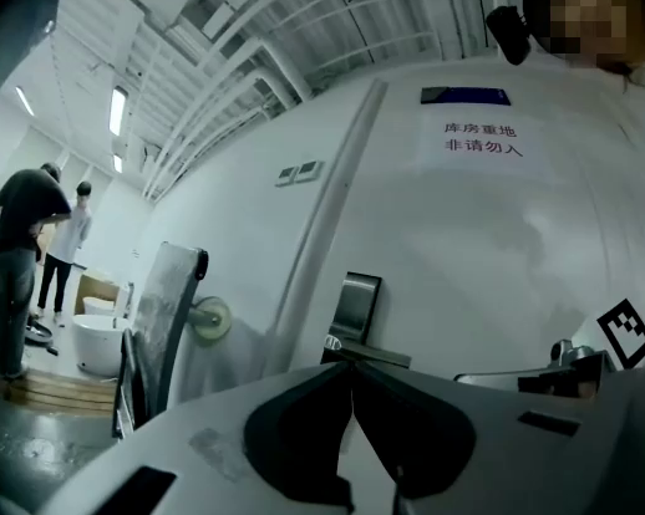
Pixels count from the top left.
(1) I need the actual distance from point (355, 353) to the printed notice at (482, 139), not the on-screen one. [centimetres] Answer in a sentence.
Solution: Point (355, 353) and the printed notice at (482, 139) are 54.3 cm apart.
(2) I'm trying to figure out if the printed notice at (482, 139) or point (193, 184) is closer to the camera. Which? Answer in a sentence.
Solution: Of the printed notice at (482, 139) and point (193, 184), the lower depth value goes to the printed notice at (482, 139).
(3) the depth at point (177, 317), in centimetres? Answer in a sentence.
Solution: Seen from the camera, point (177, 317) lies at a depth of 38.3 cm.
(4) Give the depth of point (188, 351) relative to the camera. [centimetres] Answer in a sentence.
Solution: The camera is separated from point (188, 351) by 64.1 cm.
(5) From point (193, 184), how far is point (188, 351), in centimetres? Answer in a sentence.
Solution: Going straight from point (193, 184) to point (188, 351) covers 173.3 cm.
